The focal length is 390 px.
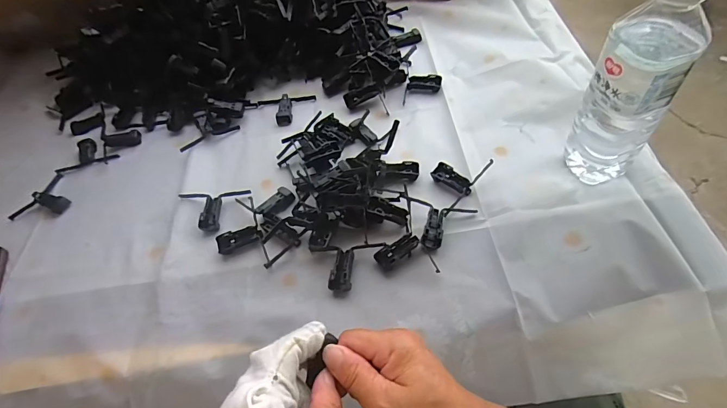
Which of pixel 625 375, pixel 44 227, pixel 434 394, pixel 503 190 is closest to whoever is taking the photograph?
pixel 434 394

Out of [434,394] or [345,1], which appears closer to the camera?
[434,394]

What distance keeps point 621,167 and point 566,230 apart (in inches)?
4.34

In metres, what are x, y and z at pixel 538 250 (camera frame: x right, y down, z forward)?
(0.173, 0.046, 0.383)

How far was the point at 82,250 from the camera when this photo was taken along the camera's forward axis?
17.75 inches

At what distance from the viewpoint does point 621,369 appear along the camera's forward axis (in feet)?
1.08

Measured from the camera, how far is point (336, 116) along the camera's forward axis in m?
0.54

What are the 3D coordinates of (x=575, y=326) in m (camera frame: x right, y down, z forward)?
(0.189, 0.109, 0.345)

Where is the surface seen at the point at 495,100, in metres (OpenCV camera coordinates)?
(0.175, -0.137, 0.512)

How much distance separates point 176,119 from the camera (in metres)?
0.55

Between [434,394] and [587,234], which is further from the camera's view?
[587,234]

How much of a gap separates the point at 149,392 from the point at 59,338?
116mm

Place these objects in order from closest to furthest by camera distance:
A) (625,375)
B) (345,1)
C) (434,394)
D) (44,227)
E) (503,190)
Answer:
(434,394) < (625,375) < (503,190) < (44,227) < (345,1)

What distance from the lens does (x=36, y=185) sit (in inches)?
20.02

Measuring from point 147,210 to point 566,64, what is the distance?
57.5 centimetres

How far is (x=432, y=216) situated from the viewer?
420 millimetres

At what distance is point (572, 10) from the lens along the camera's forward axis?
152.5cm

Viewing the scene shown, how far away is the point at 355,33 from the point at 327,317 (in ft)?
1.30

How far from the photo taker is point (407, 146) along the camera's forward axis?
0.49 m

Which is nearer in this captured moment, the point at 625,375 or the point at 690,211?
the point at 625,375

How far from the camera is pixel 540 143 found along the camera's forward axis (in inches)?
18.24

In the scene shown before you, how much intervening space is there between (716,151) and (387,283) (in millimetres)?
1198

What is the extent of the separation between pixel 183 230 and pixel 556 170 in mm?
430
